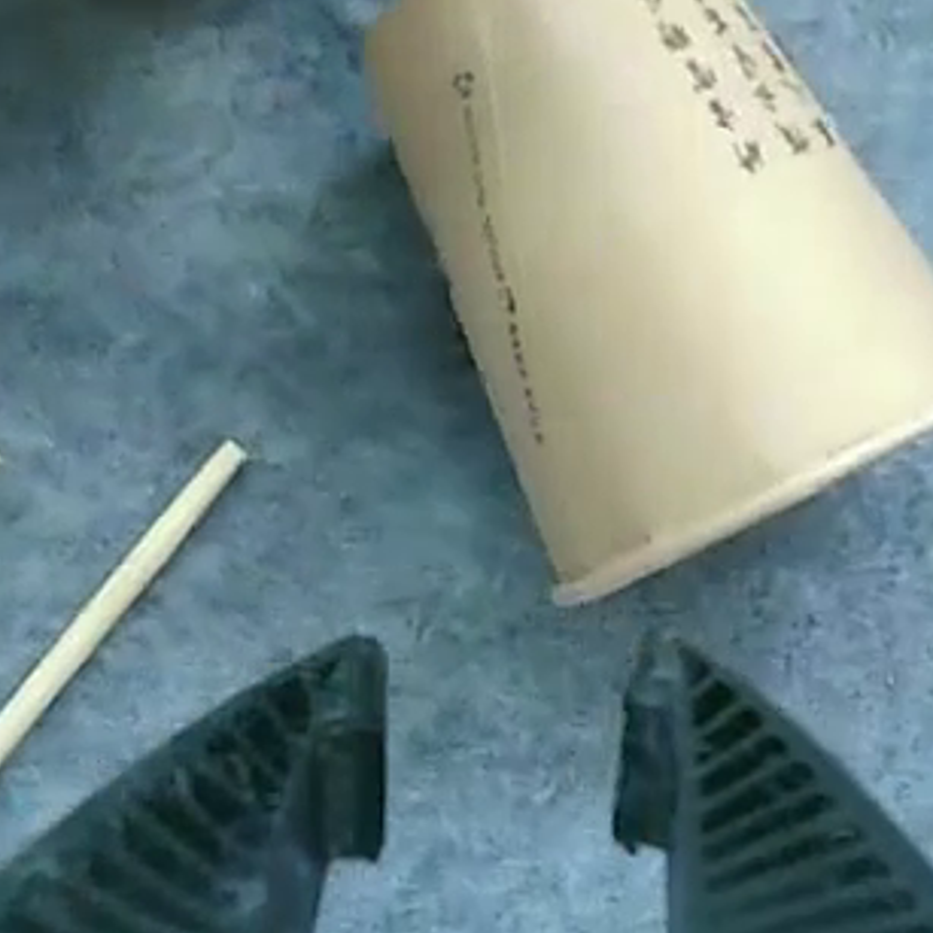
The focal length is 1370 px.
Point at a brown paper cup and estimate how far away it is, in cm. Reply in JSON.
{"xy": [703, 320], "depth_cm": 17.4}
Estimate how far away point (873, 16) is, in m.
0.24
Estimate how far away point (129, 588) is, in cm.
23.4
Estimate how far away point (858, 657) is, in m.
0.24
